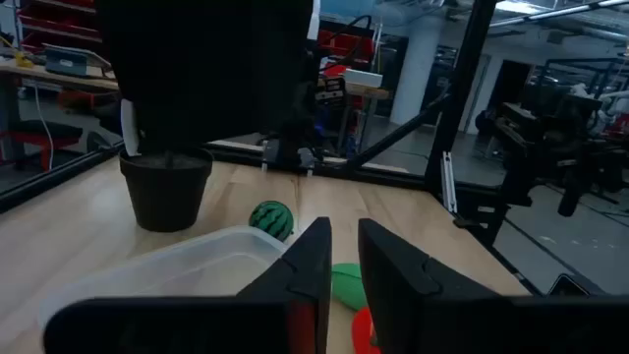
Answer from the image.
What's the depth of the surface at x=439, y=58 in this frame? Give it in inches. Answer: 207.9
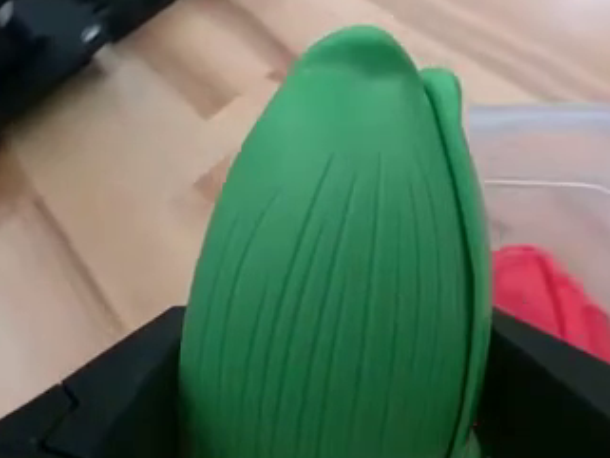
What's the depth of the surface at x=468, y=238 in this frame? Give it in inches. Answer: 3.2
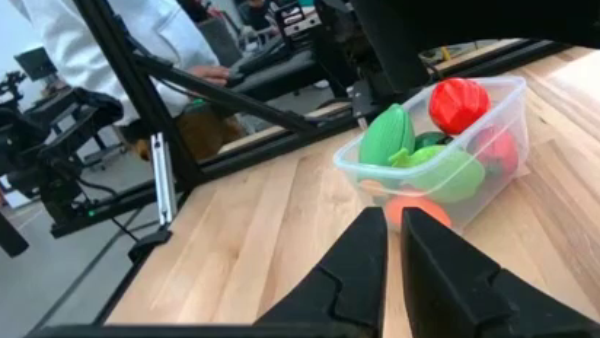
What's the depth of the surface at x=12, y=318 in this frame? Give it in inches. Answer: 120.1
